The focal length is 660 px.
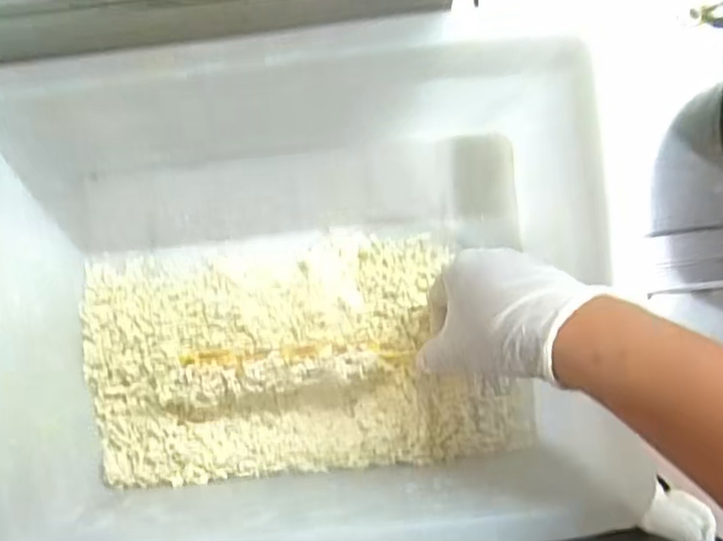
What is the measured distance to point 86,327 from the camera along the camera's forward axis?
52.3 centimetres

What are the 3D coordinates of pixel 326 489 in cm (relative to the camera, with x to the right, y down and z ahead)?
(-2.7, 16.6, 47.6)

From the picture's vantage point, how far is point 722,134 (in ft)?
1.970

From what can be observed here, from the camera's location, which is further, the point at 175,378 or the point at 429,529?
the point at 175,378

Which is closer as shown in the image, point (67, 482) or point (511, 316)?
point (511, 316)

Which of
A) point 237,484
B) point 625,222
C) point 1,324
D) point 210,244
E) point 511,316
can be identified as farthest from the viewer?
point 625,222

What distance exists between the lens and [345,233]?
1.798 ft

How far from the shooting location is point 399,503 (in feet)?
1.450

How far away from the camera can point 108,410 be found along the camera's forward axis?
51.9 centimetres

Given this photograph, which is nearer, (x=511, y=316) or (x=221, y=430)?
(x=511, y=316)

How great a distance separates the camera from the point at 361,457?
0.516 meters

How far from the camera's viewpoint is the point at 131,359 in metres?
0.519

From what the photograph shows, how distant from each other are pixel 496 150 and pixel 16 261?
37.4 centimetres

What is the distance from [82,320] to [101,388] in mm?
57

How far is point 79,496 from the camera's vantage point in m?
0.475

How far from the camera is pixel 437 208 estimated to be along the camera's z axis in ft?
1.815

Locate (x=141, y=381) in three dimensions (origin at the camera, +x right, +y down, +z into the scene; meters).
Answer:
(-0.178, 0.091, 0.519)

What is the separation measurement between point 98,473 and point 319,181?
0.970 feet

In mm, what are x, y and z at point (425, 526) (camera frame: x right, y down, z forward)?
(41, 167, 410)

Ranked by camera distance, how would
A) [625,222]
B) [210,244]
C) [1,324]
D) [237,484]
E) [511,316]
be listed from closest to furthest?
[511,316] < [1,324] < [237,484] < [210,244] < [625,222]

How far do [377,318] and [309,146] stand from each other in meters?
0.148

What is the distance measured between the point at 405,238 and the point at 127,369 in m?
0.248

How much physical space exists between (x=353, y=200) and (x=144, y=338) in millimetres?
202
